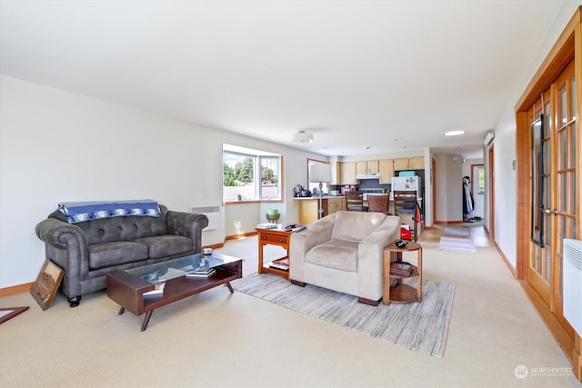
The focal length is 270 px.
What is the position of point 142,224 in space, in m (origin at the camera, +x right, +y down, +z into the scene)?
(-1.95, 0.40, 3.53)

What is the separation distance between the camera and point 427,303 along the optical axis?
2484 mm

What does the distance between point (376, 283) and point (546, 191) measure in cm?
170

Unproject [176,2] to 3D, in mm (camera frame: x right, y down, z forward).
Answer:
(-710, -1194, 1678)

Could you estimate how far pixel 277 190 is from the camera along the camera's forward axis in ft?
22.4

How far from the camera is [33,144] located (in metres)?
2.97

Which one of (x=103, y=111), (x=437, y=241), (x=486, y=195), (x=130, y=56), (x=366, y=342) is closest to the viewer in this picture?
(x=366, y=342)

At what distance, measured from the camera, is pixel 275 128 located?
4934mm

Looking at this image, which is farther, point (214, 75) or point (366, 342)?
point (214, 75)

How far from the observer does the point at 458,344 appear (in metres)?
1.81

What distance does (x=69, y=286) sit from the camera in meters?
2.47

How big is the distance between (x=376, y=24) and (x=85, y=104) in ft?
11.4

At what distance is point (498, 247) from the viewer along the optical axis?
455 cm

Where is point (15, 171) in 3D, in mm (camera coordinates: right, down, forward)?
(-2919, -241, 2861)

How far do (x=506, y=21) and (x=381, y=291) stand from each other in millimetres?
2275

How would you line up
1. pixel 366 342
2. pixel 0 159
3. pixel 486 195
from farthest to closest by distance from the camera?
pixel 486 195
pixel 0 159
pixel 366 342

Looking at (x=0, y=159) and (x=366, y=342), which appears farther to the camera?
(x=0, y=159)

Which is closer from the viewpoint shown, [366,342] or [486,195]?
[366,342]

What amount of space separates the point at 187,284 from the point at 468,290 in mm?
2811

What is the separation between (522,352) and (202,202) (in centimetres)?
440

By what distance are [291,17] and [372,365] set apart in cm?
229

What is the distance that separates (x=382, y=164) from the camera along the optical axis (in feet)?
26.5

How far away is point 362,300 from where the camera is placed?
2477 mm
